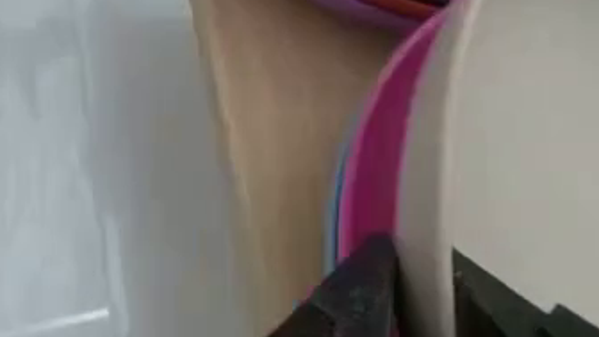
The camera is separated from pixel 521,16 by 144 mm.
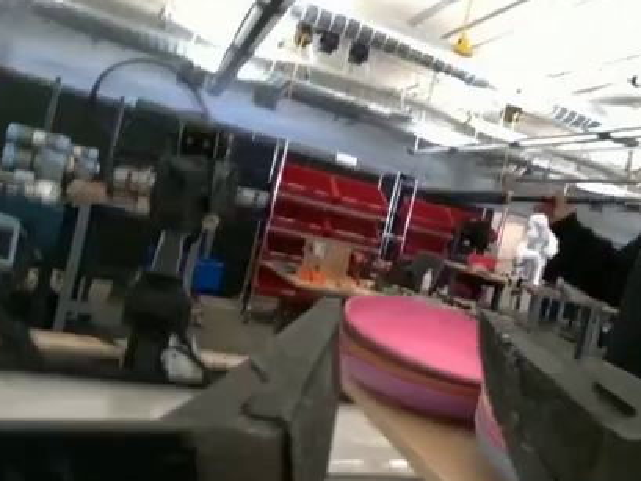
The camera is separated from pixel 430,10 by 3855 mm.
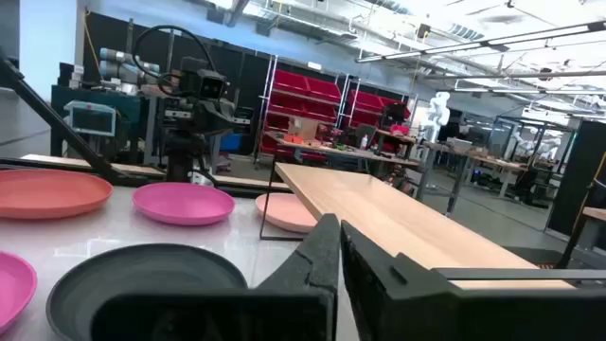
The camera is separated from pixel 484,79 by 4907 mm.
